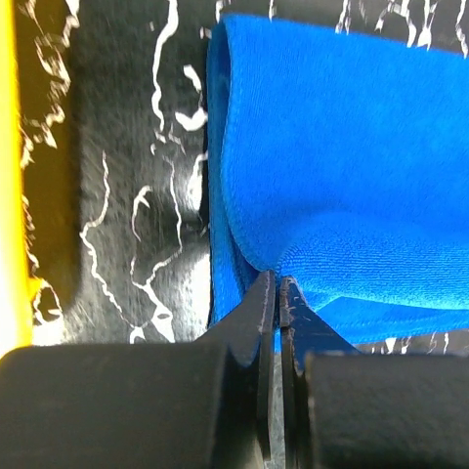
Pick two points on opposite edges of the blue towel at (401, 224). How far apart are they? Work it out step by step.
Actual span ≈ 18.5 cm
Endpoints: (401, 44), (401, 335)
Apparent span = 335 − 44 = 291 px
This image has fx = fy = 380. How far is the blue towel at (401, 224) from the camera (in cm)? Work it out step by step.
Depth = focal length × actual span ÷ apparent span = 380 × 18.5 ÷ 291 = 24.2 cm
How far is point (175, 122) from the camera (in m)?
0.192
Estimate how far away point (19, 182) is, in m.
0.156
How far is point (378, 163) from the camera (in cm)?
21.2
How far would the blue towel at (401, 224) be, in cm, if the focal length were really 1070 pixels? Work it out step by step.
Depth = focal length × actual span ÷ apparent span = 1070 × 18.5 ÷ 291 = 68.0 cm
